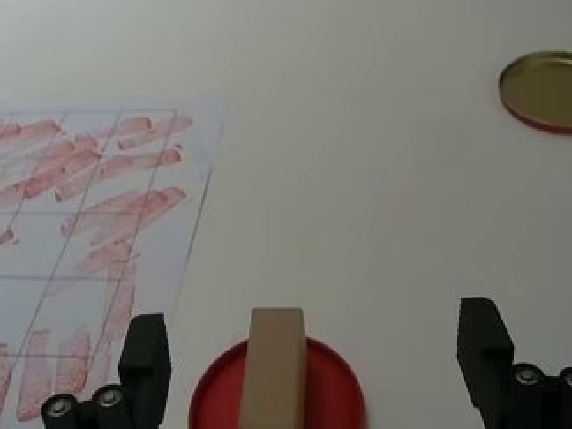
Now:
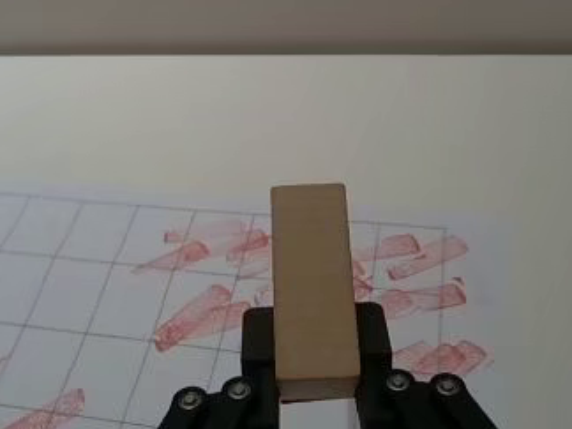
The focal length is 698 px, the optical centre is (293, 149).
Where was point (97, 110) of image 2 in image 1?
out of view
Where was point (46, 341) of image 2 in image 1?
out of view
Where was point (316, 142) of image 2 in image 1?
[82, 57]
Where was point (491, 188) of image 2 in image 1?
[224, 78]
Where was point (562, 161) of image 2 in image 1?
[289, 55]
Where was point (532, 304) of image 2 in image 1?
[237, 158]
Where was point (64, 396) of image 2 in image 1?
out of view
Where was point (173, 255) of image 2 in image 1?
out of view
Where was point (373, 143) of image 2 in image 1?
[131, 55]
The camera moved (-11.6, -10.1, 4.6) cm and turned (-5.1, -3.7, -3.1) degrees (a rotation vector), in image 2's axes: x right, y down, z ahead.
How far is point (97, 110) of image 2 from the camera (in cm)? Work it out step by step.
Same point in image 1: out of view, so can't triangulate
Depth by eye ≈ 43.7 cm
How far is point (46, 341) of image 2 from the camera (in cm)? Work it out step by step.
Same point in image 1: out of view, so can't triangulate
Depth by eye ≈ 33.4 cm
